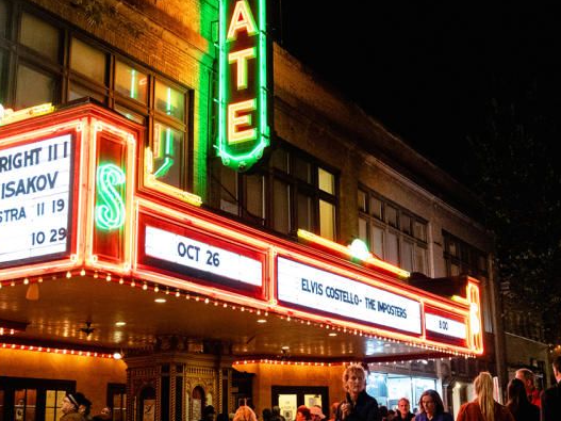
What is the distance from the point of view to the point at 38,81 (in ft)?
47.6

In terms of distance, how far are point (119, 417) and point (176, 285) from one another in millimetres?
10290

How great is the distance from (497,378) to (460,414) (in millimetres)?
16787

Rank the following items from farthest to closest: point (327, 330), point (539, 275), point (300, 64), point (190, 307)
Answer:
point (539, 275) > point (300, 64) > point (327, 330) > point (190, 307)

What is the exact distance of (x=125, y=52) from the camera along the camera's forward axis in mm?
16111

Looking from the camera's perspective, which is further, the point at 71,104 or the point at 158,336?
the point at 158,336

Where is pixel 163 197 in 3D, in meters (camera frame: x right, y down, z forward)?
(-1.48, -0.16, 10.71)

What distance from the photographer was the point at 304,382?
2221 cm

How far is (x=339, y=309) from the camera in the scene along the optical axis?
49.4ft

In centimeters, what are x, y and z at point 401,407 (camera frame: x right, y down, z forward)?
(199, 322, 1341)

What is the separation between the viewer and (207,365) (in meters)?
17.7

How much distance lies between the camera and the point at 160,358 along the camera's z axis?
17179mm

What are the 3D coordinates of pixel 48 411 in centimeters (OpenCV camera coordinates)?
(-486, 424, 1780)

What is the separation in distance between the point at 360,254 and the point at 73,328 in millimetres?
5502

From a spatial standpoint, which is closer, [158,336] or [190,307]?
[190,307]

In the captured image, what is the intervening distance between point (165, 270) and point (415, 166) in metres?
17.9

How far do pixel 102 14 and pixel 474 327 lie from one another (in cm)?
1208

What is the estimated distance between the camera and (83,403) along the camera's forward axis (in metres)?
11.6

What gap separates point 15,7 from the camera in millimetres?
14128

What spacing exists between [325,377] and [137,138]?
13.8m

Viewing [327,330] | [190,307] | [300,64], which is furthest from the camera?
[300,64]

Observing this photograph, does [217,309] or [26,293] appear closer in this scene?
[26,293]

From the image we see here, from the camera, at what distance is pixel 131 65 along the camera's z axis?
16378 mm
